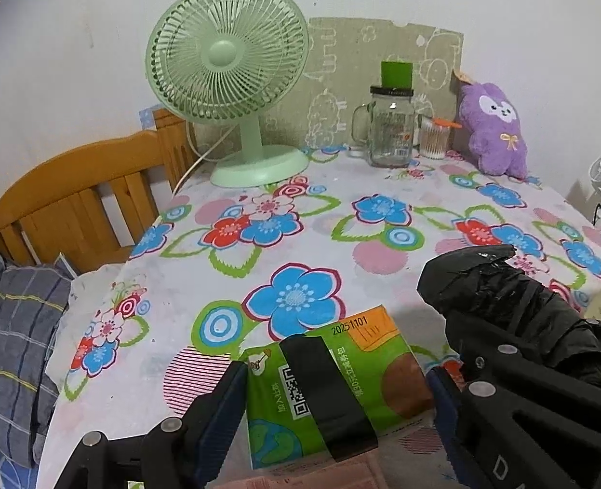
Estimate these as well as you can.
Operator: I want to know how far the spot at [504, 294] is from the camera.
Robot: 10.3cm from the camera.
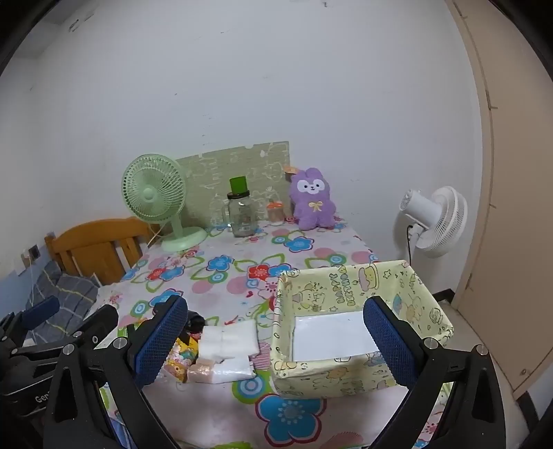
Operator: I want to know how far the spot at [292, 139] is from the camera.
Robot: 69.8cm from the camera.
